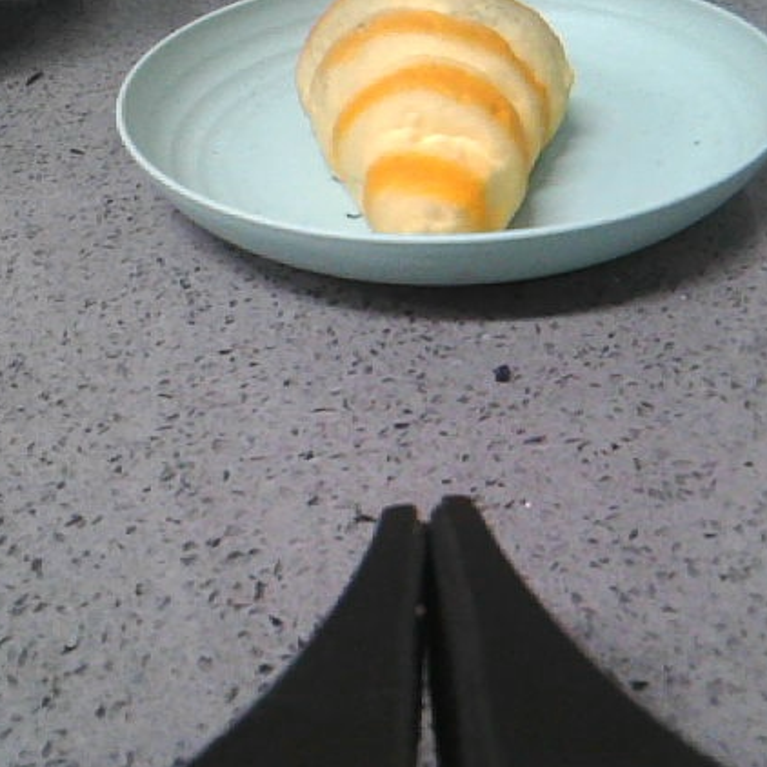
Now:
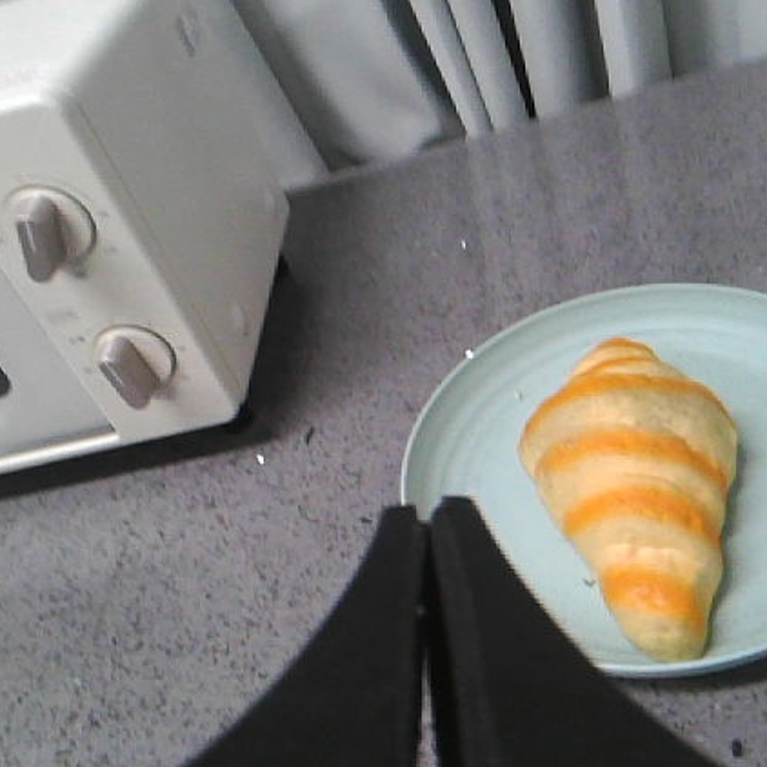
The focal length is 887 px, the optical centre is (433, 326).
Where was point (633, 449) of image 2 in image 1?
[441, 31]
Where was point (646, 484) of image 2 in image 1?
[449, 65]
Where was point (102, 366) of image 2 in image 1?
out of view
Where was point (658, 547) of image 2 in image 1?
[449, 135]
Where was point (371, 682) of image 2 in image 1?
on the gripper
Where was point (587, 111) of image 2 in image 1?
out of view
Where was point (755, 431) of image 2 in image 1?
[591, 110]
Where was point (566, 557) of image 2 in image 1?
[330, 193]
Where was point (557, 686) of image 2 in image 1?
on the gripper
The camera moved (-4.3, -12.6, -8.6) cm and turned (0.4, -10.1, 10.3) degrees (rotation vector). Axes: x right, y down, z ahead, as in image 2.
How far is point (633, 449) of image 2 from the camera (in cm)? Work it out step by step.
Match in image 1: (441, 31)
Lens distortion: small
Corrected for the turn = (441, 31) rotated by (-0.4, 10.1, -10.3) degrees = (545, 24)
Disparity in y = 24 − 449 = -425 px
Pixels from centre = 24 − 326 = -302 px
Depth = (focal length × move down − pixels from centre × move ahead) ÷ disparity = (887 × (-12.6) − (-302) × (-8.6)) ÷ (-425) = (-11176.2 − 2597.2) ÷ (-425) = -13773.4 ÷ (-425) = 32.4 cm
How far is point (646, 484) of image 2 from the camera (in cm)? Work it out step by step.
Match in image 1: (449, 65)
Lens distortion: small
Corrected for the turn = (449, 65) rotated by (-0.4, 10.1, -10.3) degrees = (559, 55)
Disparity in y = 55 − 484 = -429 px
Pixels from centre = 55 − 326 = -271 px
Depth = (focal length × move down − pixels from centre × move ahead) ÷ disparity = (887 × (-12.6) − (-271) × (-8.6)) ÷ (-429) = (-11176.2 − 2330.6) ÷ (-429) = -13506.8 ÷ (-429) = 31.5 cm
